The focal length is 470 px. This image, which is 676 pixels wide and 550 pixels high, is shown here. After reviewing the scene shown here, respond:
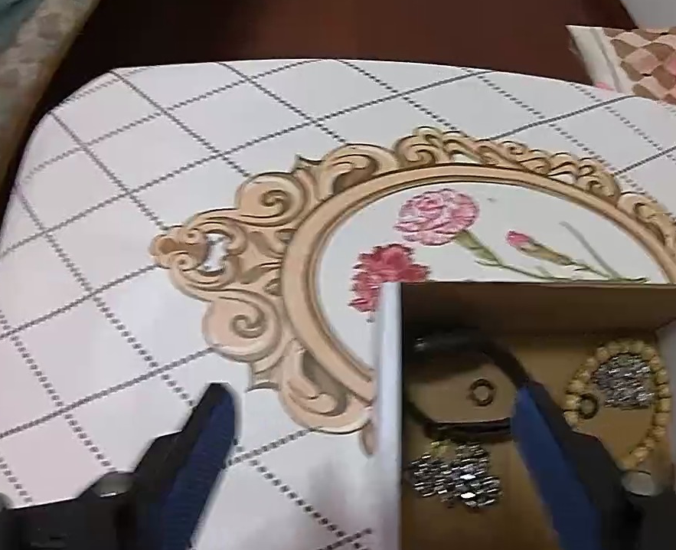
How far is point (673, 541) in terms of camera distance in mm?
53

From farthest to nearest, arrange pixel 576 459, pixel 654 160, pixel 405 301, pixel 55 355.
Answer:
1. pixel 654 160
2. pixel 55 355
3. pixel 405 301
4. pixel 576 459

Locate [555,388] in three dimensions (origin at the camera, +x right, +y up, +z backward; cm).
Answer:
(11.4, -6.1, -22.5)

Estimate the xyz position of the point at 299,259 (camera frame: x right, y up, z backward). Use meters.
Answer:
(-0.021, 0.009, -0.258)

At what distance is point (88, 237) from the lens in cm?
26.3

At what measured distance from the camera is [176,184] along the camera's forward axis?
0.278m

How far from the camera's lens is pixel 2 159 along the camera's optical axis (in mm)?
377

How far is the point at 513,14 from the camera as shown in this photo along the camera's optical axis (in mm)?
1045

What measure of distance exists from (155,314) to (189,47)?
0.933 metres

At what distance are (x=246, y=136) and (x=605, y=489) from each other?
0.912ft

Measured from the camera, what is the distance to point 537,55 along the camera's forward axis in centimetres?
98.2

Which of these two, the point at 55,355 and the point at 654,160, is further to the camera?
the point at 654,160

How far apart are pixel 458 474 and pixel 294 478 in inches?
3.13

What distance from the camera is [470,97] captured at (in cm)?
30.7

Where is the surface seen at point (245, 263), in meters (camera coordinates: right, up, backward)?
(-0.051, 0.006, -0.257)

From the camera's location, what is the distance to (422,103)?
0.998 feet

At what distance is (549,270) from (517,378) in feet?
0.241

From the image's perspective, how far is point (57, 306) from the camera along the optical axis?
0.245 meters

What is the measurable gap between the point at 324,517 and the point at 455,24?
1123 mm

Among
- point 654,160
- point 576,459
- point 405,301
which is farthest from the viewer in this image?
point 654,160

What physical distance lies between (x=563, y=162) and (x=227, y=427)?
27.9 centimetres

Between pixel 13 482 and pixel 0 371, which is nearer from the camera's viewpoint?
pixel 13 482

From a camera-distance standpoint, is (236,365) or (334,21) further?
(334,21)
